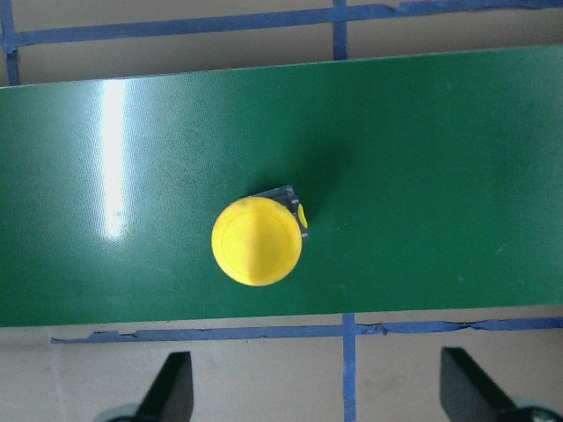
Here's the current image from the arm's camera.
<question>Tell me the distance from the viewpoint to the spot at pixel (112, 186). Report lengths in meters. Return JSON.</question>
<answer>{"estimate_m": 0.245}</answer>
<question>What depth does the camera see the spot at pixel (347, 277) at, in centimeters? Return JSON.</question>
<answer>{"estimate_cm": 24.7}</answer>
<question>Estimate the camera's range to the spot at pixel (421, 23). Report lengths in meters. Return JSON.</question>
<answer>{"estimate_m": 0.284}</answer>
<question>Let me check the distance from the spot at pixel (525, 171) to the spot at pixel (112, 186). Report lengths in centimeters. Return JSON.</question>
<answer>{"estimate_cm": 24.1}</answer>
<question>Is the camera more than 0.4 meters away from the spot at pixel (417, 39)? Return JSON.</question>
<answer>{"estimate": false}</answer>
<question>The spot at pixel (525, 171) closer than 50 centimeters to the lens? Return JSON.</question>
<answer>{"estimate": true}</answer>
